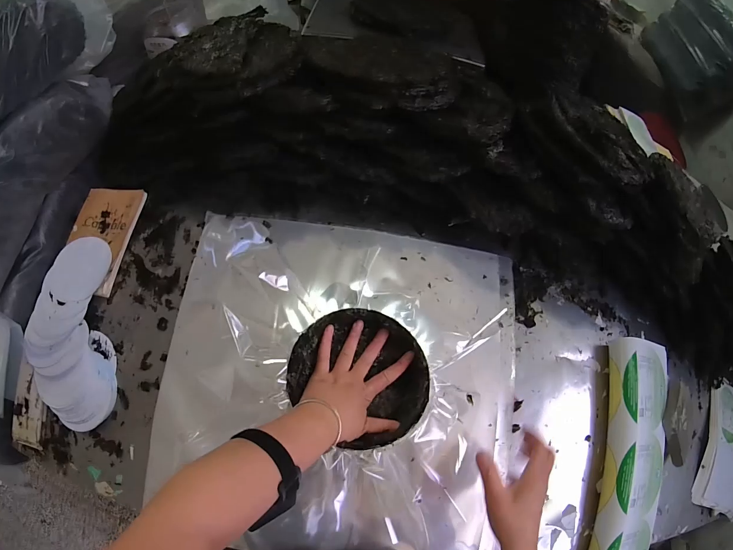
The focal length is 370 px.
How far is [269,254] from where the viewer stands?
1.778ft

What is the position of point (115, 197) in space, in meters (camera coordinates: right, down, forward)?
(-0.455, -0.158, 0.550)

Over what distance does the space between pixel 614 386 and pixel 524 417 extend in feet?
0.697

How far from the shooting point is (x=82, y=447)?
0.390m

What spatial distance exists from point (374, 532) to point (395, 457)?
0.104 m

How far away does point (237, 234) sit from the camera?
1.801 feet

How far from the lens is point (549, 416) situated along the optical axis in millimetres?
527

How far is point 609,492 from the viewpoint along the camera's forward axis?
447 mm

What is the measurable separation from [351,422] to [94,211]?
58.4 cm

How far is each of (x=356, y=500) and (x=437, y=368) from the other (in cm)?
20.6

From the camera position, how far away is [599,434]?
0.525 metres

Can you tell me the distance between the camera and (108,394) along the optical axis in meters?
0.416

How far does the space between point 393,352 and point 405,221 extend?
24.3cm

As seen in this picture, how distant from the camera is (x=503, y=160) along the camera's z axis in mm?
507

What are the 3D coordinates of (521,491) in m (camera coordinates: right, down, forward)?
(0.172, 0.218, 0.309)

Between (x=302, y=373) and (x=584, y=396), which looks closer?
(x=302, y=373)

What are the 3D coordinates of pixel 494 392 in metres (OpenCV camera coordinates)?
(0.201, 0.174, 0.518)

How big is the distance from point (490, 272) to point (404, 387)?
261 millimetres

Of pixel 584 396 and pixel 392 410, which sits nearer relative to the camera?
pixel 392 410

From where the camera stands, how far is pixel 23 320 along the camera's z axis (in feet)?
1.322
